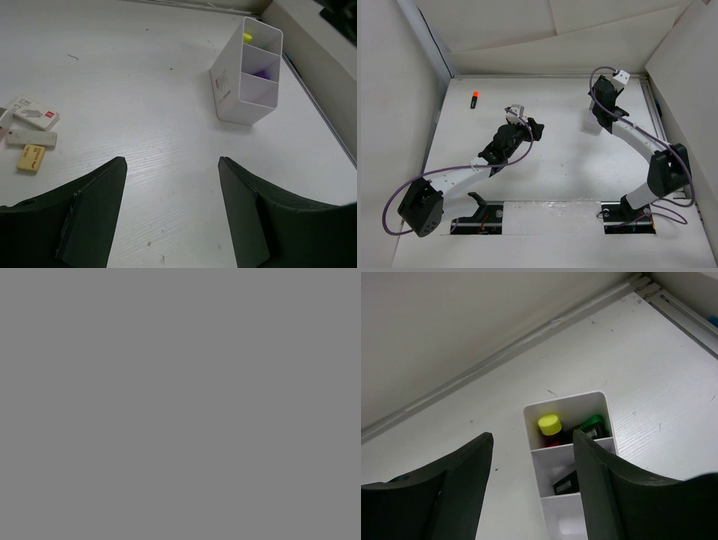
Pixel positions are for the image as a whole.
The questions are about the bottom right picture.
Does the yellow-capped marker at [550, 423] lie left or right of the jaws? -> Right.
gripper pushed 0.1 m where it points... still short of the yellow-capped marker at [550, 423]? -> No.
